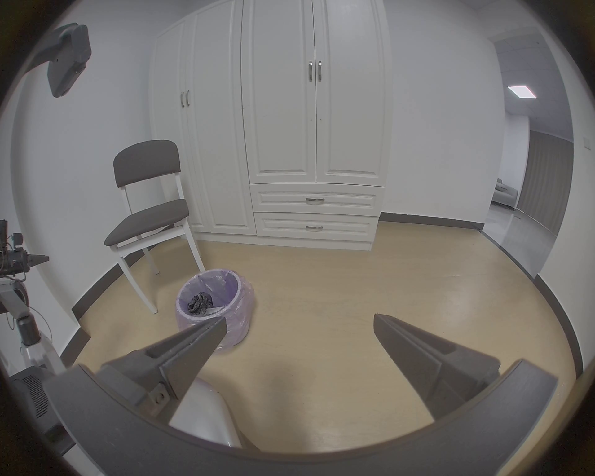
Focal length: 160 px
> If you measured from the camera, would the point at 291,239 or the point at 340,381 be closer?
point at 340,381
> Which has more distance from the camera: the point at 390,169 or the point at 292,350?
point at 390,169
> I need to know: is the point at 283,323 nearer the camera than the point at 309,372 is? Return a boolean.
False
